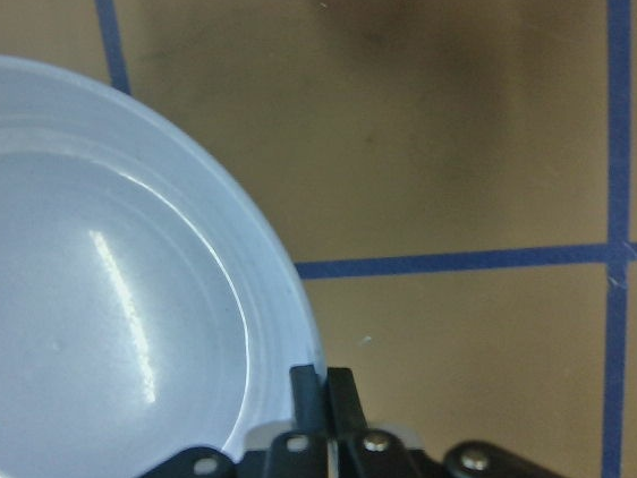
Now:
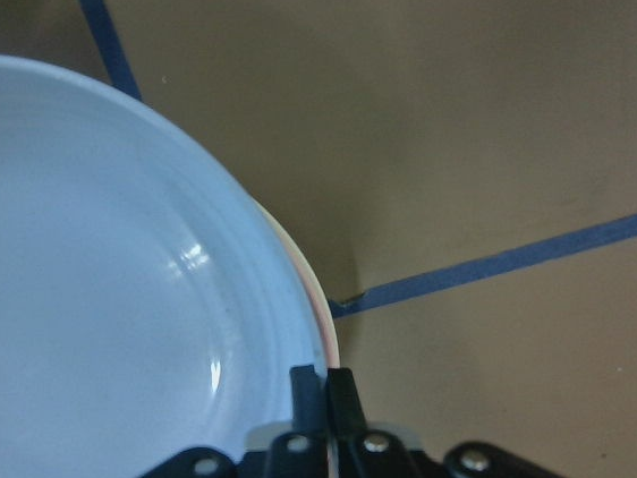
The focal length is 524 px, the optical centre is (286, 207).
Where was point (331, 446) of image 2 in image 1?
on the gripper
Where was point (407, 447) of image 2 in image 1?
on the gripper
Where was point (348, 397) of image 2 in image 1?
on the gripper
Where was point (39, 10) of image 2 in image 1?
out of view
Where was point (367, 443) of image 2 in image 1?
on the gripper
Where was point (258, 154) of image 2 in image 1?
out of view
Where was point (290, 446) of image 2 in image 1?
on the gripper
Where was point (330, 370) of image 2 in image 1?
on the gripper
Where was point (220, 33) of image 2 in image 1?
out of view
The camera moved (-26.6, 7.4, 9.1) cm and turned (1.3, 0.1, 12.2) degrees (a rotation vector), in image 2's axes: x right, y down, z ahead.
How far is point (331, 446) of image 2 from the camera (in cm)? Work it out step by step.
In image 1: it moves with the camera, so can't triangulate
Estimated depth: about 12.7 cm
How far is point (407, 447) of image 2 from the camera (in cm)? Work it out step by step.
In image 1: it moves with the camera, so can't triangulate
Estimated depth: about 11.7 cm
